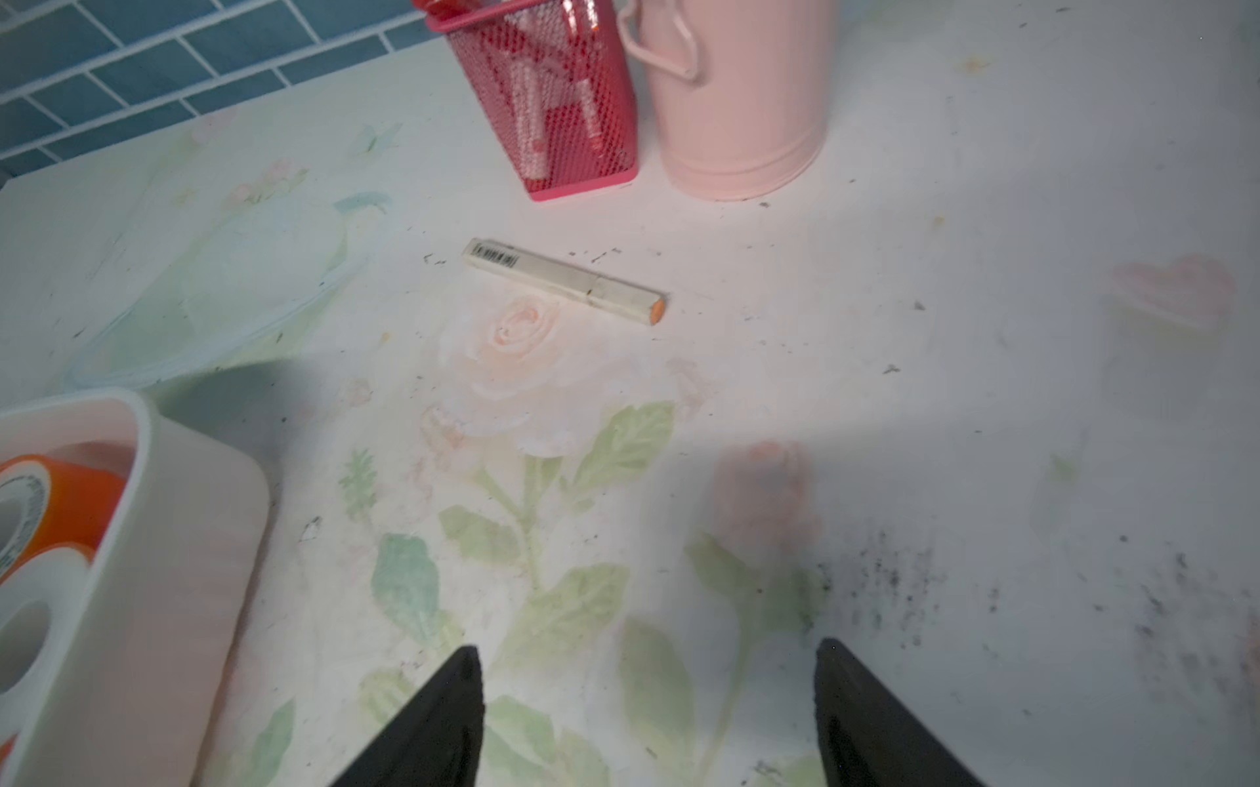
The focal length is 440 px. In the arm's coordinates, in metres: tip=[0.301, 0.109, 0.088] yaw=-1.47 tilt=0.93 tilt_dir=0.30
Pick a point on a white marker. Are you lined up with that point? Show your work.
White marker: at (614, 296)
Going straight down, the gripper lands at: (692, 650)
Offset right in the image ≈ -0.031 m
Offset up in the image ≈ 0.149 m
Image right, in the arm's axes = (cos(yaw), sin(yaw)) = (cos(-1.47), sin(-1.47)) = (0.101, -0.995)
Image up, in the arm's axes = (-sin(yaw), cos(yaw)) = (0.995, 0.101)
Move = offset right × image right + offset up × image up = -0.031 × (0.101, -0.995) + 0.149 × (0.995, 0.101) = (0.145, 0.046) m
New position = tip + move = (0.301, 0.109) + (0.145, 0.046) = (0.446, 0.155) m
Distance to move = √(0.145² + 0.046²) = 0.152 m
Lined up (within 0.02 m)? 0.152 ≥ 0.02, so no
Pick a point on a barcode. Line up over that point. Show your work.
Barcode: at (487, 252)
Going straight down, the gripper lands at: (692, 650)
Offset right in the image ≈ -0.110 m
Offset up in the image ≈ 0.192 m
Image right, in the arm's axes = (cos(yaw), sin(yaw)) = (cos(-1.47), sin(-1.47)) = (0.101, -0.995)
Image up, in the arm's axes = (-sin(yaw), cos(yaw)) = (0.995, 0.101)
Move = offset right × image right + offset up × image up = -0.110 × (0.101, -0.995) + 0.192 × (0.995, 0.101) = (0.180, 0.129) m
New position = tip + move = (0.301, 0.109) + (0.180, 0.129) = (0.481, 0.238) m
Distance to move = √(0.180² + 0.129²) = 0.221 m
Lined up already (within 0.02 m)? 0.221 ≥ 0.02, so no
